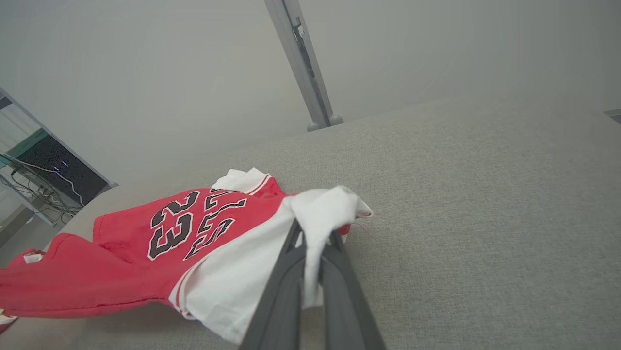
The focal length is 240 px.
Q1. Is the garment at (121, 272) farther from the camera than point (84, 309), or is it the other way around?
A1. The more distant is the garment at (121, 272).

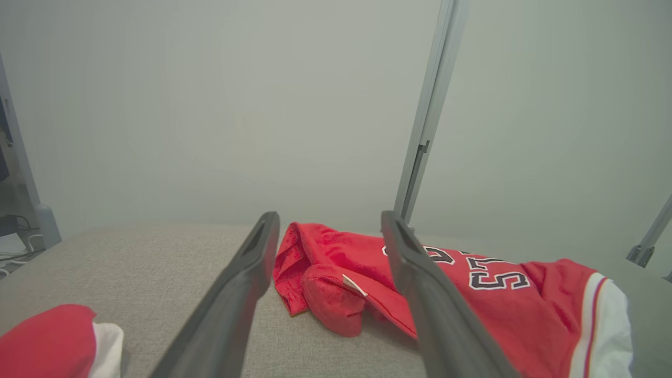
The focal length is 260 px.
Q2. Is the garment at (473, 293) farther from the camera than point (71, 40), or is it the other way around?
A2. The more distant is point (71, 40).

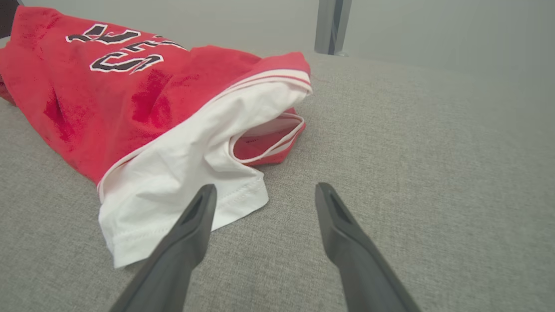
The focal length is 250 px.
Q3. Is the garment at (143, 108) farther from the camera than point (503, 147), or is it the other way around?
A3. The more distant is point (503, 147).

